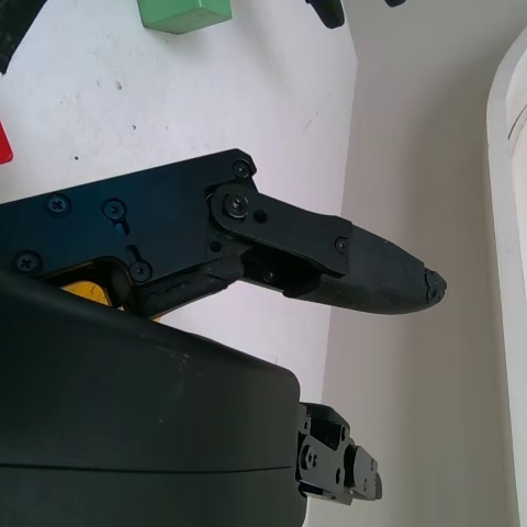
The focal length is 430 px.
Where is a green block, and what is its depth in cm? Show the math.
Pixel: (177, 17)
Edge pixels: (142, 17), (231, 17)
Size in the image = 231 − 142 = 89 px
Physical size ≈ 5.9 cm
Depth = focal length × physical size ÷ size in the image = 430 × 5.9 ÷ 89 = 28.5 cm
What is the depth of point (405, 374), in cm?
66.1
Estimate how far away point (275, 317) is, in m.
0.497
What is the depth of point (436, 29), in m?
0.924
